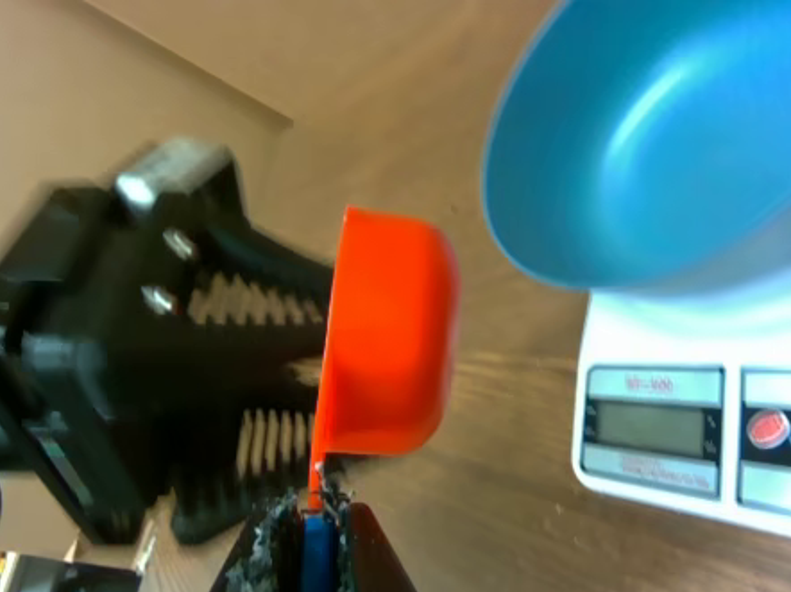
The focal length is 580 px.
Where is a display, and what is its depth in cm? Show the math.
Pixel: (652, 428)
Edge pixels: (598, 425), (702, 433)
Apparent size = √((702 - 598)² + (433 - 425)²) = 104 px
True size ≈ 4.7 cm
Distance = focal length × true size / apparent size = 580 × 4.7 / 104 = 26.2 cm
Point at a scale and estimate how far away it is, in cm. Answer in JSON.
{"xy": [743, 387], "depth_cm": 23.6}
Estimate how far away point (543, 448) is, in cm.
33.5
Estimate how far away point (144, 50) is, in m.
0.84
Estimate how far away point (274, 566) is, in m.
0.07
